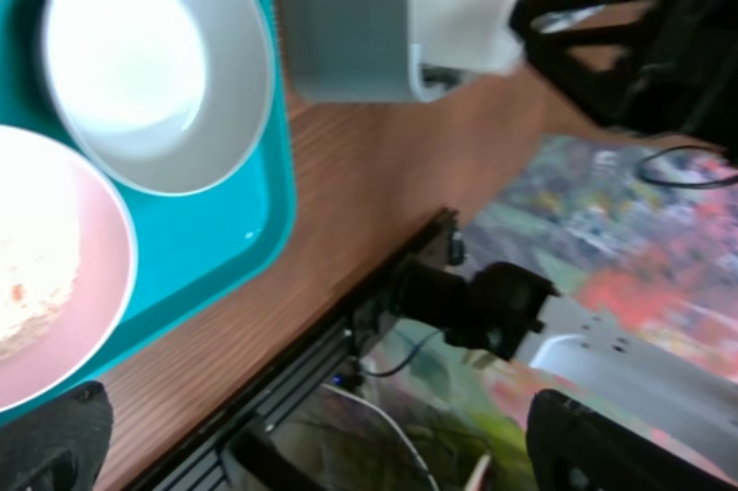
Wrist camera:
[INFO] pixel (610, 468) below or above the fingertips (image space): below
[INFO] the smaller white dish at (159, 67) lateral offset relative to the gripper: 9.0 centimetres to the left
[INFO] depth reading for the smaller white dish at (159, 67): 24.7 centimetres
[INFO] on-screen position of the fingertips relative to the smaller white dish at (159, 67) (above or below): below
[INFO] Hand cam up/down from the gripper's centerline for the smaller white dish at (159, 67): up
